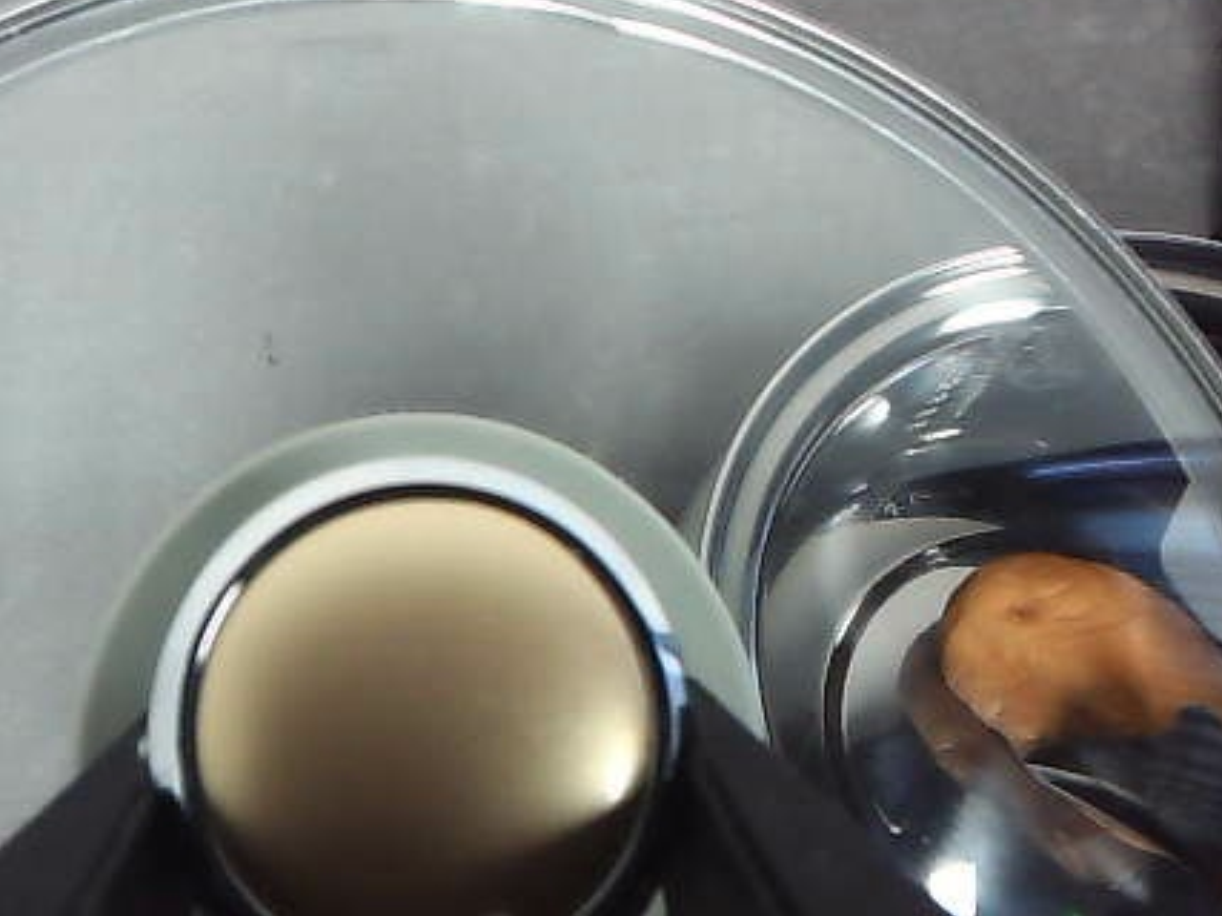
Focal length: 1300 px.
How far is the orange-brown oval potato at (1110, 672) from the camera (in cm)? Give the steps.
Actual size ≈ 5.0 cm
Opposite edges: (1109, 733), (1113, 570)
Apparent size = √((1113 − 1109)² + (733 − 570)²) = 163 px
Distance from the camera = focal length × actual size / apparent size = 1300 × 5.0 / 163 = 39.9 cm
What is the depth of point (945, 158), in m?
0.18
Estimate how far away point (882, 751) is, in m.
0.42
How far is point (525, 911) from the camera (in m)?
0.10
